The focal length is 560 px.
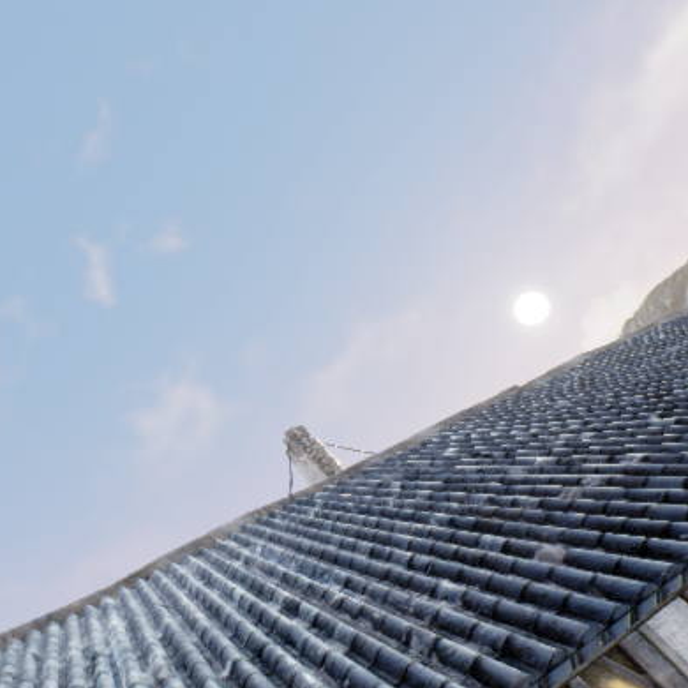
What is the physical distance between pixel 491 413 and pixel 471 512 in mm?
3599

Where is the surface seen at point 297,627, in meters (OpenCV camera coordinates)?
(-0.28, 1.69, 3.16)

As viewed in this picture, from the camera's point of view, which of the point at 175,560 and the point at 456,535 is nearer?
the point at 456,535

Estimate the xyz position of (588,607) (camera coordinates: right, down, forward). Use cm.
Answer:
(104, 116, 249)

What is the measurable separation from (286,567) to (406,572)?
1.41 metres

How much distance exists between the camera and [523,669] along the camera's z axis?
2.25 meters

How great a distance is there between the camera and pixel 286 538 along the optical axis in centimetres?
504

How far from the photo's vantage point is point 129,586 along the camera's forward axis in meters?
5.47

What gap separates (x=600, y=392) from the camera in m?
6.51

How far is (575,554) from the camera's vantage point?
299 cm

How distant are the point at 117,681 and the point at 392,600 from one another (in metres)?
1.94

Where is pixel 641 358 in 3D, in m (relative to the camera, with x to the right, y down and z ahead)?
(3.72, 0.28, 7.84)

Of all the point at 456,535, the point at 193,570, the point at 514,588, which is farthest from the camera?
the point at 193,570

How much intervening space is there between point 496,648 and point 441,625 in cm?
38

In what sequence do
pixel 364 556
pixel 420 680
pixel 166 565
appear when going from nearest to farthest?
pixel 420 680
pixel 364 556
pixel 166 565

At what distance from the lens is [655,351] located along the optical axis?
311 inches

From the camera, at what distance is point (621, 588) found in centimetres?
256

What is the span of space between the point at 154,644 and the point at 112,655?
0.54 meters

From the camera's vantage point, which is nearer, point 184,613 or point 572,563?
point 572,563

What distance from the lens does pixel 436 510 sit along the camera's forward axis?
4.54 m

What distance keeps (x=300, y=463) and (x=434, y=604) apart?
8421 mm

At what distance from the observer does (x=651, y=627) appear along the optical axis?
306 centimetres
